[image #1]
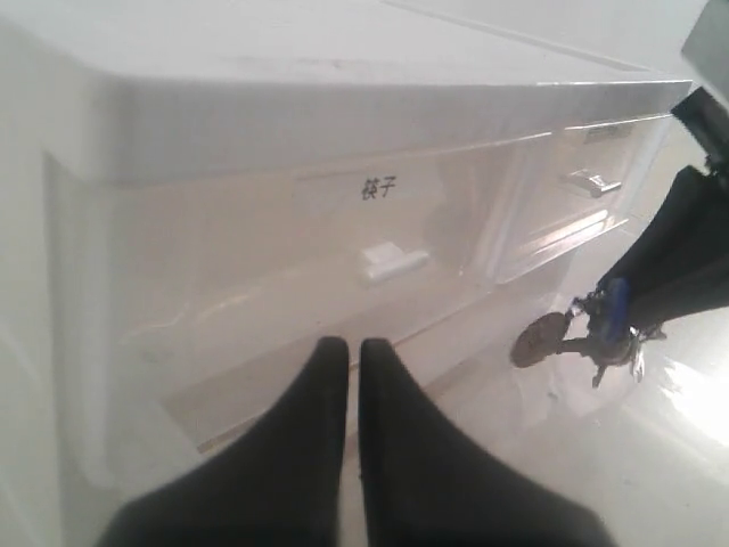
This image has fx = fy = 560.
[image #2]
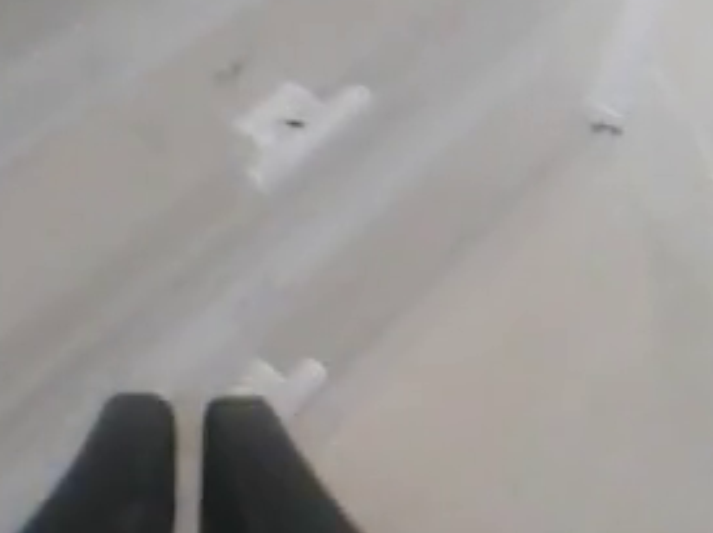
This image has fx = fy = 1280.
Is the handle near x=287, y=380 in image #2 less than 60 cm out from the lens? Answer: Yes.
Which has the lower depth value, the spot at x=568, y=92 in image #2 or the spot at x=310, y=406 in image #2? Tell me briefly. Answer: The spot at x=310, y=406 in image #2, I think.
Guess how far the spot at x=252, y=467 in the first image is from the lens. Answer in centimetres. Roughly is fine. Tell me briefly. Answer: 7 cm or so.
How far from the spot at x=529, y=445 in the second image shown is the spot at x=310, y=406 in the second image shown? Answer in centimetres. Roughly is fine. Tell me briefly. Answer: Somewhere around 5 cm.
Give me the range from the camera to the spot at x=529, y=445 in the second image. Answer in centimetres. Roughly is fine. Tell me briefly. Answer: Depth: 29 cm.
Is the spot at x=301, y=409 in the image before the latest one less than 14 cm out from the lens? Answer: Yes.
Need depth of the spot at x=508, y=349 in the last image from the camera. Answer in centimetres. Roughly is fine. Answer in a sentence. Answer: Its depth is about 31 cm.
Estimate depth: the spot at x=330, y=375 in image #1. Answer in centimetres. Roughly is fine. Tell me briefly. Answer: Roughly 10 cm.
